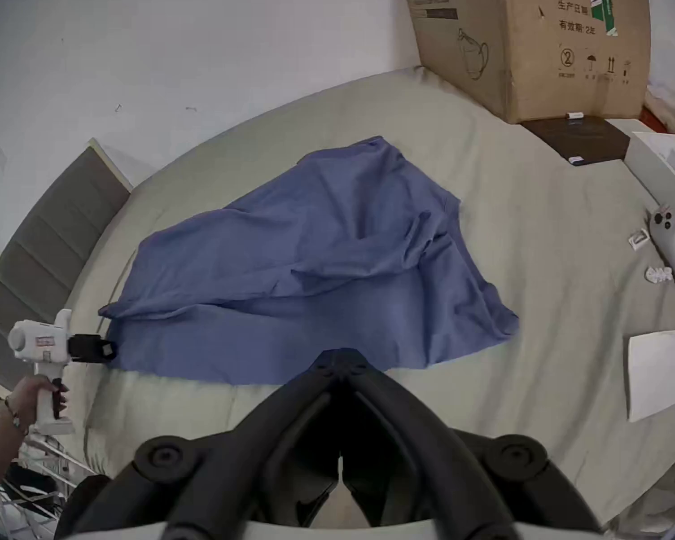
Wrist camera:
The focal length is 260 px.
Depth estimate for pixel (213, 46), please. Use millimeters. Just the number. 603
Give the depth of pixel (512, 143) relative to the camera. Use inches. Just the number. 13
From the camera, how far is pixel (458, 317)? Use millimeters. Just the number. 210
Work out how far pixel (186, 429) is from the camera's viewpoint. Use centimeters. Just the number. 23
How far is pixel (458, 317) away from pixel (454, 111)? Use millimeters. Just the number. 460
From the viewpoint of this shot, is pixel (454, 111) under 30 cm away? no
